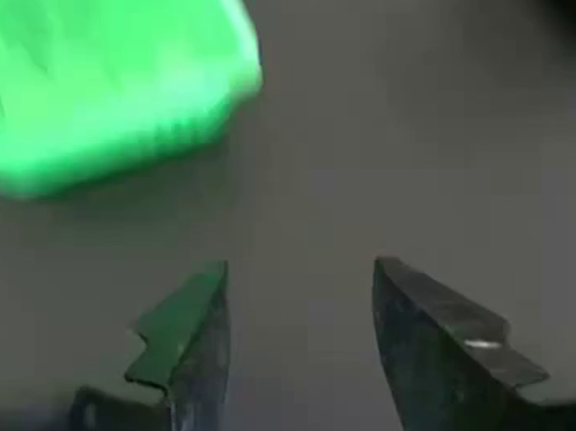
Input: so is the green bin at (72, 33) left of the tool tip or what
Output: yes
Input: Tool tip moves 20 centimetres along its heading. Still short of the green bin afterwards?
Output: no
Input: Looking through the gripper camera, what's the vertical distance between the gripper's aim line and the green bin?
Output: up 4.3 centimetres
